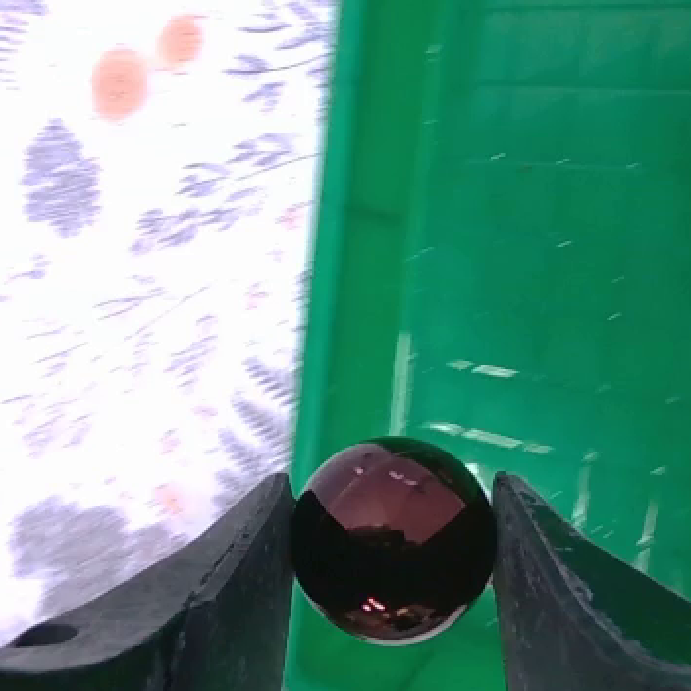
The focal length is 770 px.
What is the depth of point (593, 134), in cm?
28.2
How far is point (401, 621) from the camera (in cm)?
13.2
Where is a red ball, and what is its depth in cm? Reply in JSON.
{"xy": [393, 525], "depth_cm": 12.8}
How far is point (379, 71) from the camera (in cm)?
26.6
